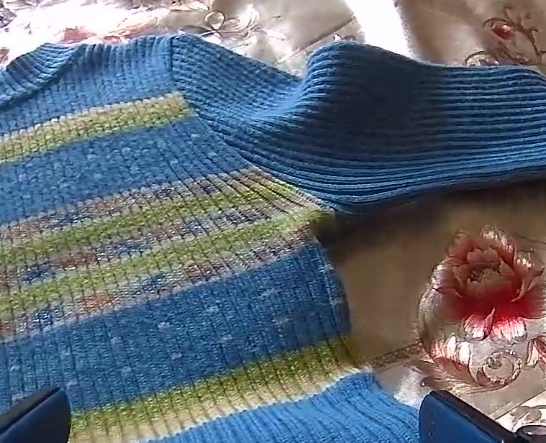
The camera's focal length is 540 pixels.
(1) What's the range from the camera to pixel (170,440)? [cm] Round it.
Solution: 16 cm
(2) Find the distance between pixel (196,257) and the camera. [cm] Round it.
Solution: 22 cm
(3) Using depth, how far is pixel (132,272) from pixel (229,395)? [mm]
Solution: 67 mm
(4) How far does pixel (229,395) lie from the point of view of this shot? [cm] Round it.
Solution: 18 cm
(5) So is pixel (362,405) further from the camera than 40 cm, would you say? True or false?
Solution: False
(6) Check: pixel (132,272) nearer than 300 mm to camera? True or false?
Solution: True
